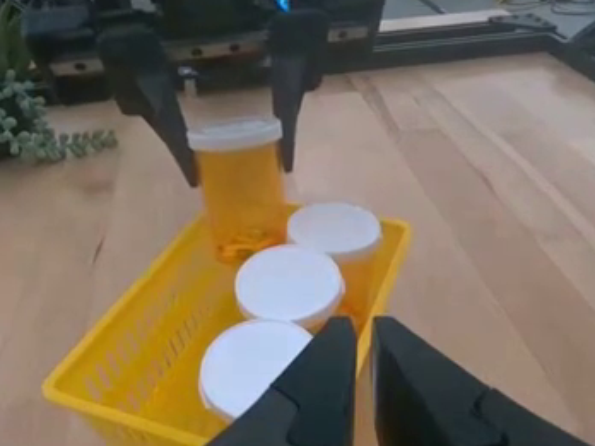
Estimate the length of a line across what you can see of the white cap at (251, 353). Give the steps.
Actual size ≈ 4.1 cm
Opposite edges: (204, 401), (282, 323)
Size in pixels = √((282 − 204)² + (401 − 323)²) = 110 px
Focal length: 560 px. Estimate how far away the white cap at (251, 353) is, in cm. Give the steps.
Distance = focal length × actual size / size in pixels = 560 × 4.1 / 110 = 20.9 cm
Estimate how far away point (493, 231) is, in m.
0.378
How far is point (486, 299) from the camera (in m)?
0.326
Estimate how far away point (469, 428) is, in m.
0.064
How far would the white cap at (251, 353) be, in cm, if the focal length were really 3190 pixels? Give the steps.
Distance = focal length × actual size / size in pixels = 3190 × 4.1 / 110 = 118.9 cm
